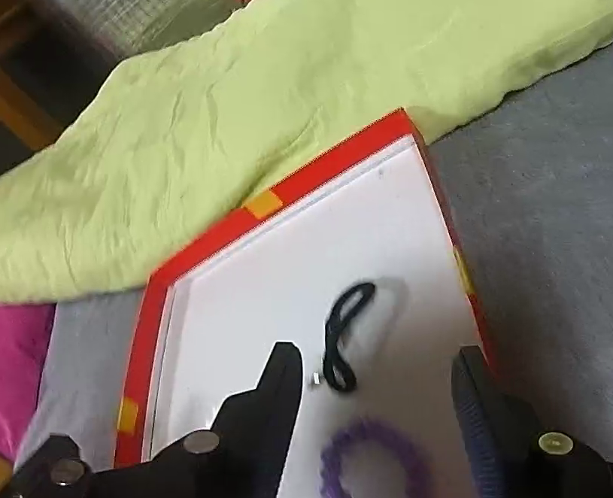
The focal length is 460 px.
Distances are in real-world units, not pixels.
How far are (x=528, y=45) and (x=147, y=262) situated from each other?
36.1 centimetres

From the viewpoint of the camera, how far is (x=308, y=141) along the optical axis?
1.126ft

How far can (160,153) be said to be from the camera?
1.376 feet

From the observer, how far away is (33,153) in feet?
2.936

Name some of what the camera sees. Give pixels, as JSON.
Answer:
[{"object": "black cord", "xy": [332, 332]}, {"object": "purple bead bracelet", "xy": [374, 489]}]

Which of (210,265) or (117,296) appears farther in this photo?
(117,296)

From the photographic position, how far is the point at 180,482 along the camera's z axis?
0.070 meters

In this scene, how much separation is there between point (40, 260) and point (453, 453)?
1.494 feet

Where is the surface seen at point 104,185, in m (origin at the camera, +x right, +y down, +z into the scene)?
(-0.217, -0.065, 0.456)

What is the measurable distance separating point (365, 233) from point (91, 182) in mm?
350

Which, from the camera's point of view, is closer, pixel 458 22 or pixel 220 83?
pixel 458 22

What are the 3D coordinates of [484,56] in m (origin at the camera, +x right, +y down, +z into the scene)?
(0.112, -0.124, 0.263)

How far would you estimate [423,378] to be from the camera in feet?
0.680

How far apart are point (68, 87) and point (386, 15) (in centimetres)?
88.4

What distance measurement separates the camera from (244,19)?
1.833 feet

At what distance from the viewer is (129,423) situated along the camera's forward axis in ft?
1.037

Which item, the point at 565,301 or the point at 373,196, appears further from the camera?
the point at 373,196

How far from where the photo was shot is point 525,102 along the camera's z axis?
270 mm
